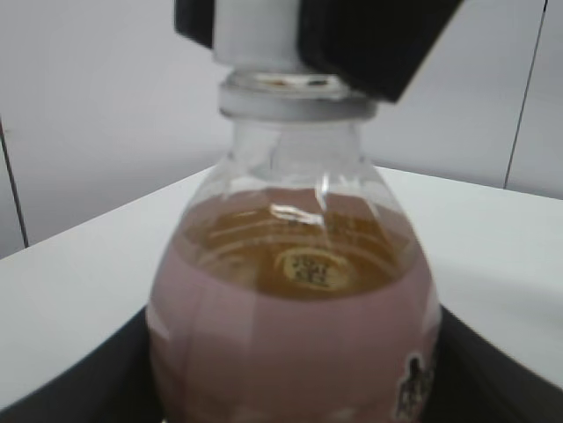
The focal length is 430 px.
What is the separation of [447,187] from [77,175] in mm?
488

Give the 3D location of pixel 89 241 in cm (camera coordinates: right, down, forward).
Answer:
(-20.0, 4.6, 45.4)

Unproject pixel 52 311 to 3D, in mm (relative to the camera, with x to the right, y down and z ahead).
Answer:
(-181, 90, 346)

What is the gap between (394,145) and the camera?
66.7 centimetres

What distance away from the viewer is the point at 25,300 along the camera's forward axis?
359mm

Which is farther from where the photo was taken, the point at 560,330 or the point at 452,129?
the point at 452,129

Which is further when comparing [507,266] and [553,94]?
[553,94]

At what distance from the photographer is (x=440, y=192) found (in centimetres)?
58.1

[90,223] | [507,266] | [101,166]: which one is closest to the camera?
[507,266]

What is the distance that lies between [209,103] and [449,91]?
1.184ft

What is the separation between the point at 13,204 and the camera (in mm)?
495

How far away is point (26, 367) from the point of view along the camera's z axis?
0.946ft

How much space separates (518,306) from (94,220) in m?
0.435

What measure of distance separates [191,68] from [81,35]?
6.75 inches

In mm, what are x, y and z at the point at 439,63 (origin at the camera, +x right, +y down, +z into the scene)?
(216, -183, 596)

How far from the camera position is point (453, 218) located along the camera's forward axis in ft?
1.661

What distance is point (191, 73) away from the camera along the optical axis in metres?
0.654

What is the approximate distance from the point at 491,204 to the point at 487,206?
0.013 meters

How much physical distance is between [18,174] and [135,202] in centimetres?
13.0

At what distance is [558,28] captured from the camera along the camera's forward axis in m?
0.516

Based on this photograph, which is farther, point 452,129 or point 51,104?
point 452,129

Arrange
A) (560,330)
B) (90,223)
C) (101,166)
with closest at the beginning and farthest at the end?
(560,330), (90,223), (101,166)

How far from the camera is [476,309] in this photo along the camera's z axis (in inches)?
13.74
